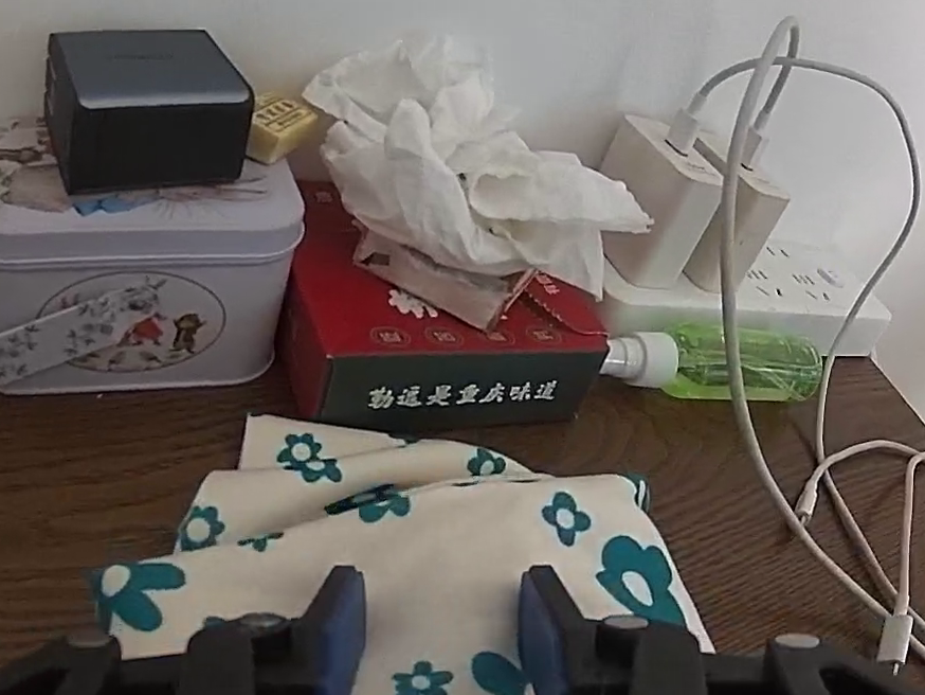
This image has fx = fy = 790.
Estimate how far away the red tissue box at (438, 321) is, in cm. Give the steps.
Physical size ≈ 11.2 cm
Edges: (286, 295), (607, 351)
Size in the image = √((607 - 286)² + (351 - 295)²) = 326 px
Depth = focal length × physical size / size in the image = 790 × 11.2 / 326 = 27.1 cm
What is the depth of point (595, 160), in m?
0.34
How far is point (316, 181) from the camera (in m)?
0.29
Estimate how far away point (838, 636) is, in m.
0.26
